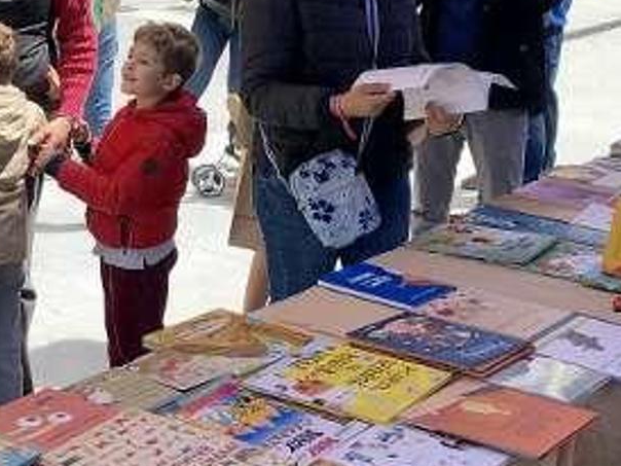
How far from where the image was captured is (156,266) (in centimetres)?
399

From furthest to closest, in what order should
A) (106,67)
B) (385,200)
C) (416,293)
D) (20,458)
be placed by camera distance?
(106,67) > (385,200) > (416,293) > (20,458)

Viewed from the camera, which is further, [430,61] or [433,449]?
[430,61]

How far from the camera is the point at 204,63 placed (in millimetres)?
6723

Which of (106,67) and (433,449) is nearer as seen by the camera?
(433,449)

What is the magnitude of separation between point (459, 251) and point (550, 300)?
363mm

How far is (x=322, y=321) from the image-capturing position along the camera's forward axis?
10.2 ft

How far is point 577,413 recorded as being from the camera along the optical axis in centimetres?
269

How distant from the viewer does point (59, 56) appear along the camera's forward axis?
12.9 feet

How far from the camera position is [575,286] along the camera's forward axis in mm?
3487

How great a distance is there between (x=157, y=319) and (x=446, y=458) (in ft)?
5.68

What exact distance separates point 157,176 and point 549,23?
2229mm

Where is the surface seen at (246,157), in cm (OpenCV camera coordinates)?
(-20, -24, 474)

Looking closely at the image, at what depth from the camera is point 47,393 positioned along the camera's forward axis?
2608 mm

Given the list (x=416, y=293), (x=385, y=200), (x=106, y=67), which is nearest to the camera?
(x=416, y=293)

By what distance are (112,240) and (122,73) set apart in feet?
1.42

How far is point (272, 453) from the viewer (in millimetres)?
2415

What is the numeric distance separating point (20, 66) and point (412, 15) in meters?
0.99

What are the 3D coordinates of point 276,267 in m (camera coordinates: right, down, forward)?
(-0.09, 0.09, 3.85)

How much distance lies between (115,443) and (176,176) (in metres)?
1.54

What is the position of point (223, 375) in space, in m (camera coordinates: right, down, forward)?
(-0.16, 0.26, 2.75)

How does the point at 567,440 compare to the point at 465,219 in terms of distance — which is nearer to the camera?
the point at 567,440

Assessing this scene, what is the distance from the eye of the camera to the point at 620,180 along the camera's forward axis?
14.6 ft
